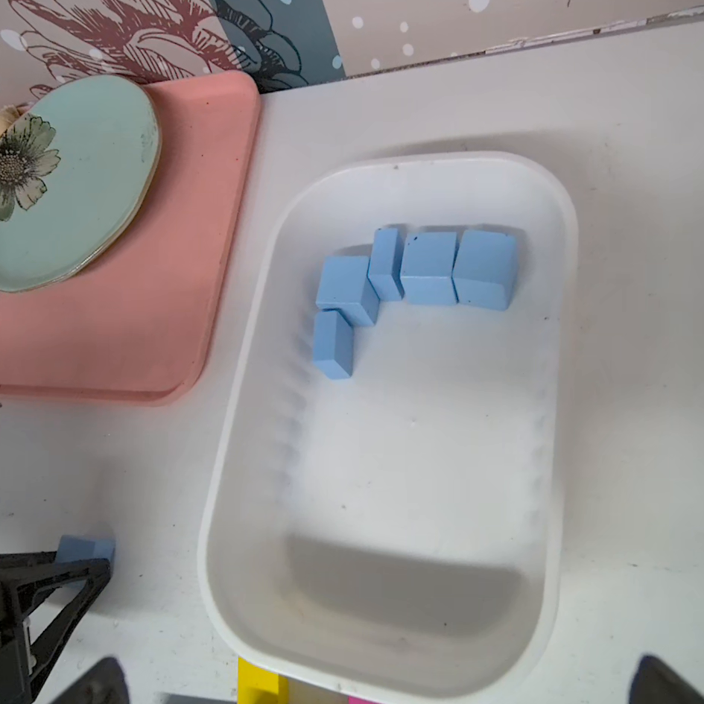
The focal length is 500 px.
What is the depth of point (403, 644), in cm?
25.7
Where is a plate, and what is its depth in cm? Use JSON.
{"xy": [67, 170], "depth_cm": 43.9}
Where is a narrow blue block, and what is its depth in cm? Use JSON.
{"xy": [346, 291], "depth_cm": 29.7}
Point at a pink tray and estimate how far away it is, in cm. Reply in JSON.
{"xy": [107, 334], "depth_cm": 38.1}
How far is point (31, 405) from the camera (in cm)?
38.5
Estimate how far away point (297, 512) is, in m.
0.299
